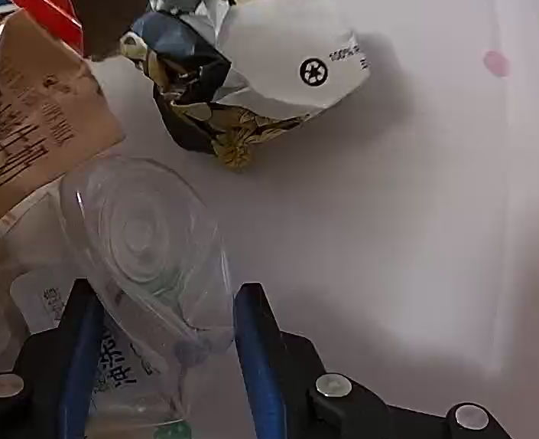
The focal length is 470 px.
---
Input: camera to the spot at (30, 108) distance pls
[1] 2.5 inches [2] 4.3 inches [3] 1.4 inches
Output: [2] 4.3 inches
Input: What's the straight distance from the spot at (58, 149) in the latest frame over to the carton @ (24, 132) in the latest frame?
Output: 0.4 inches
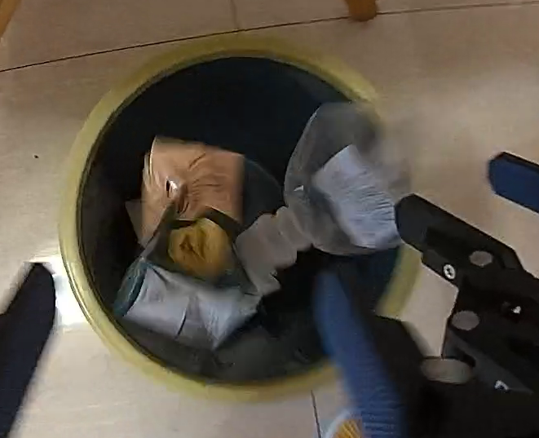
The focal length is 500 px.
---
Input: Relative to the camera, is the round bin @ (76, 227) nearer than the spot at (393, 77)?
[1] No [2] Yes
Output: [2] Yes
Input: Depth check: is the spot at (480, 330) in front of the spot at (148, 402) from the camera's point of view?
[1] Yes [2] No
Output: [1] Yes
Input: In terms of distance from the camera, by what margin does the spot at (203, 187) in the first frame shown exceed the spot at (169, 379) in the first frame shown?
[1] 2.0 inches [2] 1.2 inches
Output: [1] 2.0 inches
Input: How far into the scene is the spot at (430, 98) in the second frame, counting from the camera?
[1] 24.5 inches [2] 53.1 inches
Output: [1] 24.5 inches
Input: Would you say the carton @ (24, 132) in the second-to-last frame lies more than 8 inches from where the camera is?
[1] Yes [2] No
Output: [2] No
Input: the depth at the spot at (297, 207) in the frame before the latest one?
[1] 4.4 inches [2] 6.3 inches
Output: [2] 6.3 inches
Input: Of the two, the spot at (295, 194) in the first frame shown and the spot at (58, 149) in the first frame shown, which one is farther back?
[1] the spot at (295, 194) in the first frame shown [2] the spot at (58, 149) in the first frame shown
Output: [1] the spot at (295, 194) in the first frame shown
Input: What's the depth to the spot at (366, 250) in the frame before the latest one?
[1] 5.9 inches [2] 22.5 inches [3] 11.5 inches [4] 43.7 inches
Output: [1] 5.9 inches
